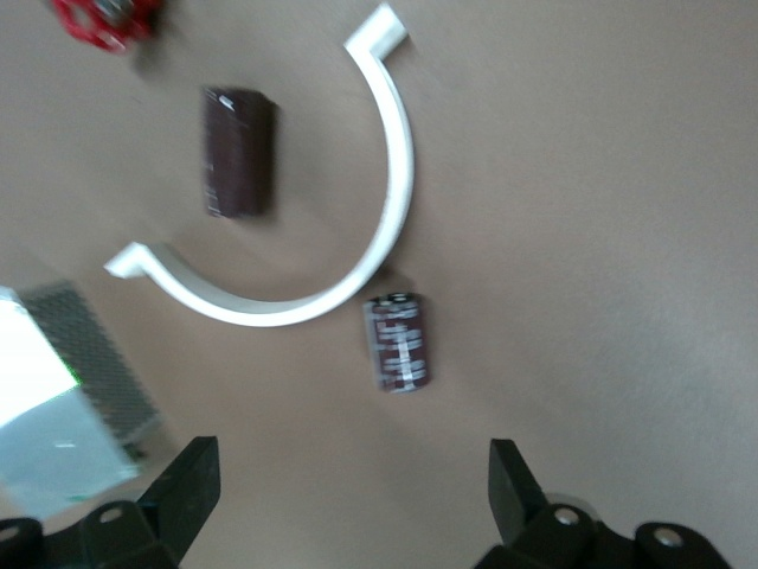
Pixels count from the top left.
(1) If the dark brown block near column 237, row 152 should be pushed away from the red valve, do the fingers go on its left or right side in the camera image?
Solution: Left.
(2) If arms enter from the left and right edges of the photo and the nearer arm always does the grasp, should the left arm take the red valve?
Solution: Yes.
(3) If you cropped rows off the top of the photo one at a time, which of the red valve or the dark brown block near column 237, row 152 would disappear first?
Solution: The red valve.
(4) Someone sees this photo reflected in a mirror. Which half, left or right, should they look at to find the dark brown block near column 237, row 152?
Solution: Right.
